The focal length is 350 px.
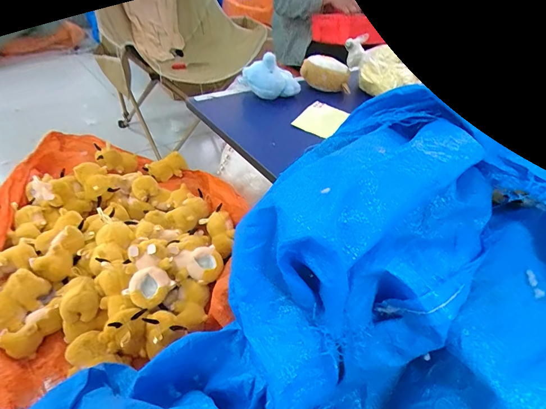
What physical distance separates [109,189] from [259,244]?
0.830 metres

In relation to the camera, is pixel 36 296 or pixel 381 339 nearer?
pixel 381 339

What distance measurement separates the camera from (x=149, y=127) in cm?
160.8

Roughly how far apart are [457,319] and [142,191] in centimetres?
96.3

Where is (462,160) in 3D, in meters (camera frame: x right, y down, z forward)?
(0.181, -0.042, 0.332)

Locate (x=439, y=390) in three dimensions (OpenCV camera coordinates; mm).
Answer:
(180, 201, 373)

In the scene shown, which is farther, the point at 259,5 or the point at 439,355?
the point at 259,5

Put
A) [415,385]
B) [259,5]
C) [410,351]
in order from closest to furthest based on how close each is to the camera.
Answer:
[410,351] < [415,385] < [259,5]

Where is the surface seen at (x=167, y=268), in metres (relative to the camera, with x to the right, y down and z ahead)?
(-0.251, 0.152, 0.823)

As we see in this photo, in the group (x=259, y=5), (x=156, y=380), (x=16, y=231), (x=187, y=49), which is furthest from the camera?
(x=259, y=5)

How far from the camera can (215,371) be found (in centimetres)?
56.4

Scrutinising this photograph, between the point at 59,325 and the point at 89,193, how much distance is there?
41.3 cm

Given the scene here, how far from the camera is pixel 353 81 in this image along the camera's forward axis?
782 mm

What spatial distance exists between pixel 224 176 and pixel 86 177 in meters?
0.419

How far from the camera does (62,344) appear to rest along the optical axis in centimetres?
78.1

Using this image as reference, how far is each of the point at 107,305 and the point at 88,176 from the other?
0.462 m

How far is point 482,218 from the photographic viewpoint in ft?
1.251

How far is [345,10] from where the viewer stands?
132.4cm

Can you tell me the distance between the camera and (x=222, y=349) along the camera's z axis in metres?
0.568

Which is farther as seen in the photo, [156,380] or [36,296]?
[36,296]

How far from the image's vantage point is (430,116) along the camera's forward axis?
42.5cm

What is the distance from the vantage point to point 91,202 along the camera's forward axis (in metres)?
1.061

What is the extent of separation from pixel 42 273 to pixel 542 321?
3.092ft
